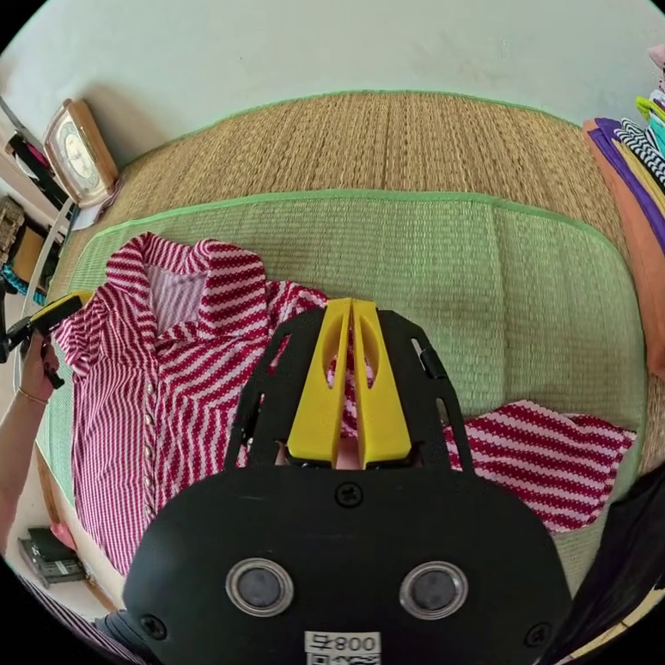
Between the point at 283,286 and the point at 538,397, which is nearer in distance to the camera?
the point at 538,397

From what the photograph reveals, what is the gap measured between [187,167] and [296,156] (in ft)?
0.740

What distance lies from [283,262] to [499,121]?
343 millimetres

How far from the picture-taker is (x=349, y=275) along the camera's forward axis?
0.657 feet

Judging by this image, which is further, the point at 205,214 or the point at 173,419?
the point at 205,214

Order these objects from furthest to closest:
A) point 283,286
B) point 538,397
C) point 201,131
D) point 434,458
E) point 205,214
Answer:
point 201,131, point 205,214, point 283,286, point 538,397, point 434,458

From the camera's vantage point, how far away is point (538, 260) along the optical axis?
161 mm

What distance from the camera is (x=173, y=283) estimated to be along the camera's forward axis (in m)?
0.253

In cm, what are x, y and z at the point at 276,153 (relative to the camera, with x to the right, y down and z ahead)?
(-7.7, -23.1, 26.0)

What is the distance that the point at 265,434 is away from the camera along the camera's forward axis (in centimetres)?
6.6

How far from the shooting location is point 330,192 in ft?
0.730

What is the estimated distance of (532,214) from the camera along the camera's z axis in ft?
0.549

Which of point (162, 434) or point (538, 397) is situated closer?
point (538, 397)

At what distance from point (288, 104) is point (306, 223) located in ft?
0.908

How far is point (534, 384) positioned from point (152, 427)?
1.209 ft

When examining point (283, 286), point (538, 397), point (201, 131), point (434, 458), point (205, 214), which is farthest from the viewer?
point (201, 131)

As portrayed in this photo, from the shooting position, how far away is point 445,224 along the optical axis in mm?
187

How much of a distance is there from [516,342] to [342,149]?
0.272 meters

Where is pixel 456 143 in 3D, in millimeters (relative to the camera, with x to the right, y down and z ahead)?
(142, -216, 202)

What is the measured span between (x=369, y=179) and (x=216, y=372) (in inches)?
9.58

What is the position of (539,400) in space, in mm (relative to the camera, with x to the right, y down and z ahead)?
(156, 56, 140)

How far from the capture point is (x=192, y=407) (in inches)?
8.20

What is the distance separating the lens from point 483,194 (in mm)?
182
